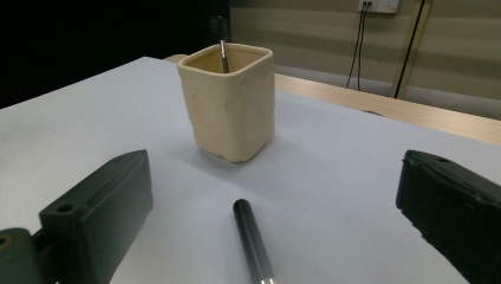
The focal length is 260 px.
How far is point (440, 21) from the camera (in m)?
1.116
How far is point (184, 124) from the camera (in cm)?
37.0
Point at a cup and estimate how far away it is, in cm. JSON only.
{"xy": [231, 97], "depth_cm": 23.6}
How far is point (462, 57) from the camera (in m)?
1.130
